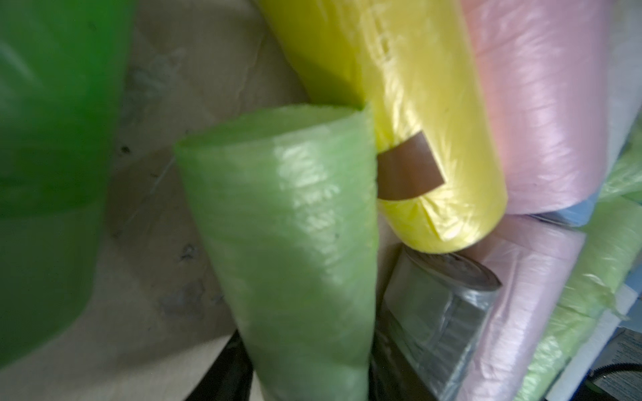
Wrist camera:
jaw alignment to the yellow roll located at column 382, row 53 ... right by 16mm / up by 92mm
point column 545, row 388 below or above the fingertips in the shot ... below
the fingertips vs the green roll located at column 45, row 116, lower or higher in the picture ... lower
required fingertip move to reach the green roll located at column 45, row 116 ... left by 41mm / up by 83mm / back by 27mm
